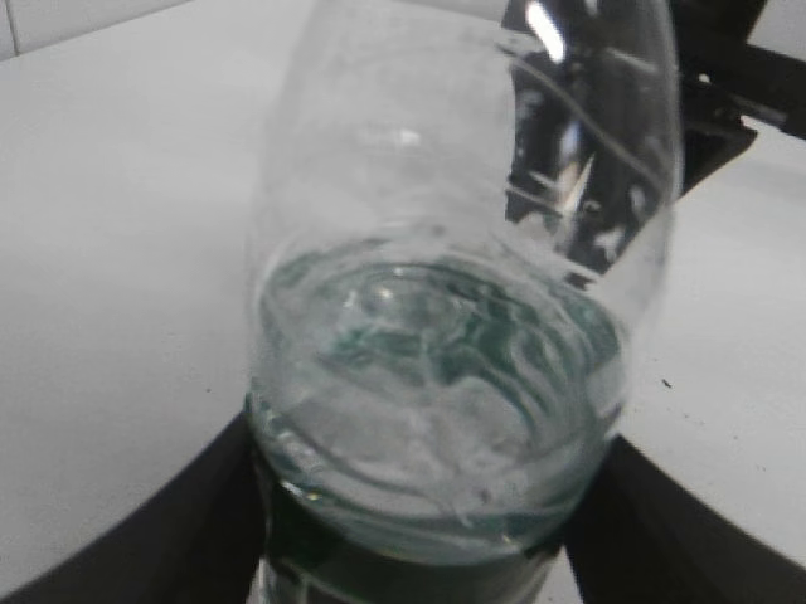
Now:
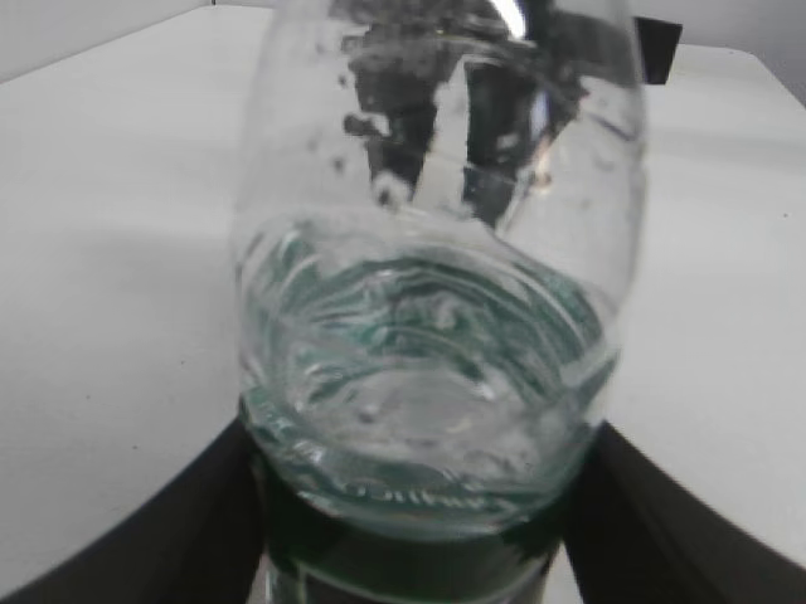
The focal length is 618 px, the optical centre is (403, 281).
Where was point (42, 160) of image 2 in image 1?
[148, 117]
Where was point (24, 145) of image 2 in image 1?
[130, 99]
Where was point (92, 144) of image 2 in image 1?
[196, 106]
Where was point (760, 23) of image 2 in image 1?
out of view
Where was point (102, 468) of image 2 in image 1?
hidden
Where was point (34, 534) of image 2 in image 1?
hidden
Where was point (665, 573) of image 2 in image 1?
on the gripper
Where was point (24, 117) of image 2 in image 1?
[128, 69]
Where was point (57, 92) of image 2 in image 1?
[159, 46]
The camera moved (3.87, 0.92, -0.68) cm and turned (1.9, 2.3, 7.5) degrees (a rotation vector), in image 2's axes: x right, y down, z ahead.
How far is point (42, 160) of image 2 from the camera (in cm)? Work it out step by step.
Match in image 1: (148, 117)
Lens distortion: small
Without the rotation = (148, 117) rotated by (-1.9, -2.3, -7.5) degrees = (102, 172)
Shift in x = 102 - 42 = 60 px
Pixels from centre = 102 - 403 = -301 px
Depth = (focal length * move right - pixels from centre * move ahead) / shift = (618 * 3.87 - (-301) * (-0.68)) / 60 = (2391.66 - 204.68) / 60 = 2186.98 / 60 = 36.4 cm
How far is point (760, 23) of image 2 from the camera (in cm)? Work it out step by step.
Match in image 1: out of view, so can't triangulate
Depth: about 72.3 cm
